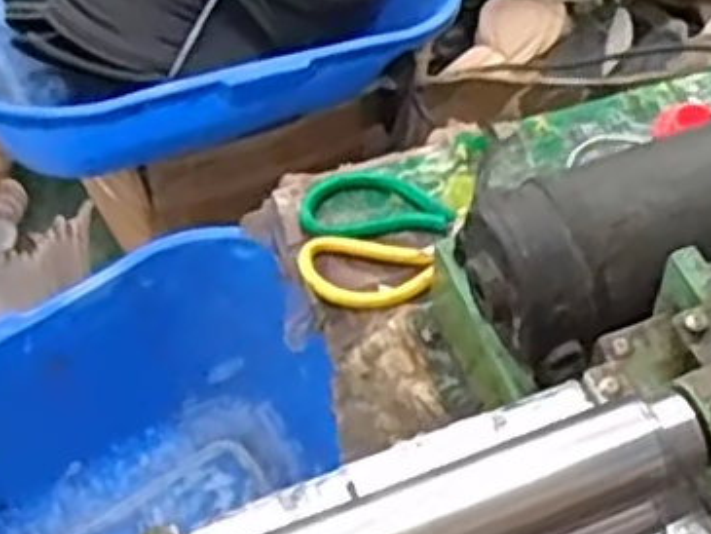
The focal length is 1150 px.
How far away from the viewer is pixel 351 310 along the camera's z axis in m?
0.735

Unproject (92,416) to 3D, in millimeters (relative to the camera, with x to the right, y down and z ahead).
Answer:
(-219, 124, 970)

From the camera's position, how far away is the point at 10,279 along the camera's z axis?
4.401 feet

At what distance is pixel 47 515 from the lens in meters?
0.960

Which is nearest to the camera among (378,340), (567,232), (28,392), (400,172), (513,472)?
(513,472)

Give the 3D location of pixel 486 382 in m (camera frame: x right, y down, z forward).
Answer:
(0.078, 0.069, 0.681)

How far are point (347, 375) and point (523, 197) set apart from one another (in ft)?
0.690

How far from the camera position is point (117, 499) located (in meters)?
0.983

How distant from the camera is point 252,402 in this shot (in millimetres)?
1004

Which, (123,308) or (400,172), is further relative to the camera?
(123,308)

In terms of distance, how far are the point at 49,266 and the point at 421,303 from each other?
2.427 feet

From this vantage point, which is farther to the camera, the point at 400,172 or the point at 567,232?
the point at 400,172

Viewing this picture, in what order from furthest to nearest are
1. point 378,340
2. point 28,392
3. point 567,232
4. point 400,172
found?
point 28,392
point 400,172
point 378,340
point 567,232

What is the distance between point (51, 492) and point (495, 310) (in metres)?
0.540

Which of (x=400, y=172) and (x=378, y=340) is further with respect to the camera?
(x=400, y=172)

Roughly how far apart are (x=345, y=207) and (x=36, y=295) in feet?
2.268

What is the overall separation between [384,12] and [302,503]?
0.844 m

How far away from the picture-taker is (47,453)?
0.956m

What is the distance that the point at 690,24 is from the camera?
4.752ft

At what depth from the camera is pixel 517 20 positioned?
52.02 inches

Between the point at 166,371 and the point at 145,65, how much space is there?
0.960 ft

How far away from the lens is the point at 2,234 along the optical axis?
4.374 ft

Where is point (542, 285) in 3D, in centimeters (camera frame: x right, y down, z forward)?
(8.7, 0.9, 53.0)
